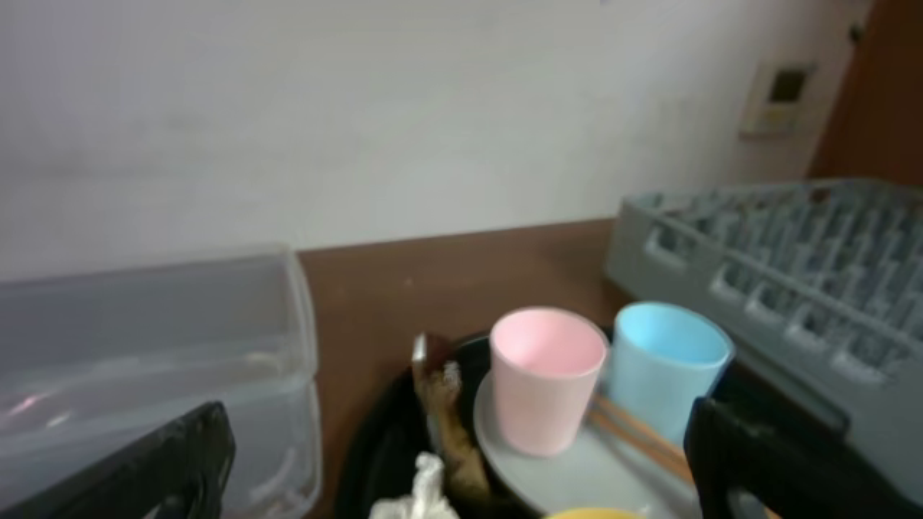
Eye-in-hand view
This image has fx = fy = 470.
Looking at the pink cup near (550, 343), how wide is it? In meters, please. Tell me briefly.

The real width of the pink cup near (550, 343) is roughly 0.066 m.

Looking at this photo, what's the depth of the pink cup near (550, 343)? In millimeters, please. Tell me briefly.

Looking through the camera, the pink cup near (550, 343) is about 347 mm away.

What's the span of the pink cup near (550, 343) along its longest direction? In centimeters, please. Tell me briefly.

The longest visible dimension of the pink cup near (550, 343) is 10.5 cm.

